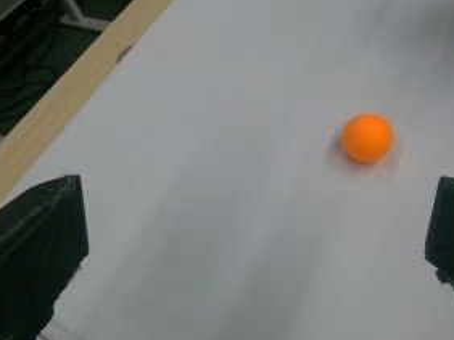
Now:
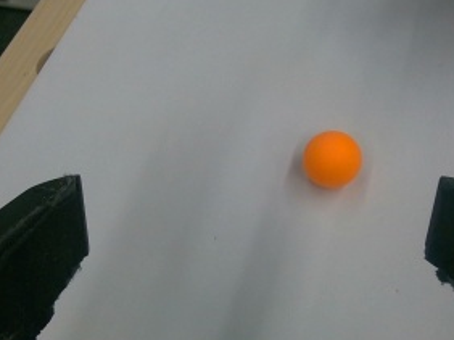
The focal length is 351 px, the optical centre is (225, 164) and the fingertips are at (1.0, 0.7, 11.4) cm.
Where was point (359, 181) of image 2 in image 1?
[390, 159]
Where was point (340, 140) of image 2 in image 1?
[375, 122]
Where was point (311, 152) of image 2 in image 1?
[350, 130]
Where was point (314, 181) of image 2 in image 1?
[351, 155]
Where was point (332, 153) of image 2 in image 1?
[368, 132]
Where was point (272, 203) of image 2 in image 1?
[309, 179]
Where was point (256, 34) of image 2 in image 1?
[309, 42]
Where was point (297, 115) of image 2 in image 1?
[339, 107]
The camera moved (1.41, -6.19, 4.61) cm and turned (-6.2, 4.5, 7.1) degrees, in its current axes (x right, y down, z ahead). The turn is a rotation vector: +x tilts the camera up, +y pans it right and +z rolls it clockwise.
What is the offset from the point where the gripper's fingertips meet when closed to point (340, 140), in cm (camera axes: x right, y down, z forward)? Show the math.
Same point in image 1: (375, 122)
Lens distortion: small
With the camera's turn undone = (375, 122) rotated by (6.2, -4.5, -7.1) degrees = (338, 68)
Disparity in y = 68 − 140 = -72 px
Pixels from centre = 68 − 164 = -96 px
Depth = (focal length × move down − pixels from centre × move ahead) ÷ disparity = (351 × (-6.19) − (-96) × 4.61) ÷ (-72) = (-2172.69 − (-442.56)) ÷ (-72) = -1730.13 ÷ (-72) = 24.0 cm
Right of the camera = (x − centre x) × depth ÷ focal length = (340 − 225) × 24.0 ÷ 351 = 7.9 cm
Down from the camera = (y − centre y) × depth ÷ focal length = (140 − 164) × 24.0 ÷ 351 = -1.6 cm
Offset = (right, down, depth) − fingertips = (7.9, -1.6, 24.0) − (1.0, 0.7, 11.4) = (6.9, -2.3, 12.6) cm
Between the fingers? no
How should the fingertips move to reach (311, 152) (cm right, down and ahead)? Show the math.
Same point in image 1: (350, 130)
Lens distortion: small
With the camera's turn undone = (350, 130) rotated by (6.2, -4.5, -7.1) degrees = (314, 79)
Disparity in y = 79 − 152 = -73 px
Pixels from centre = 79 − 164 = -85 px
Depth = (focal length × move down − pixels from centre × move ahead) ÷ disparity = (351 × (-6.19) − (-85) × 4.61) ÷ (-73) = (-2172.69 − (-391.85)) ÷ (-73) = -1780.84 ÷ (-73) = 24.4 cm
Right of the camera = (x − centre x) × depth ÷ focal length = (311 − 225) × 24.4 ÷ 351 = 6.0 cm
Down from the camera = (y − centre y) × depth ÷ focal length = (152 − 164) × 24.4 ÷ 351 = -0.8 cm
Offset = (right, down, depth) − fingertips = (6.0, -0.8, 24.4) − (1.0, 0.7, 11.4) = (5.0, -1.5, 13.0) cm
Between the fingers? no
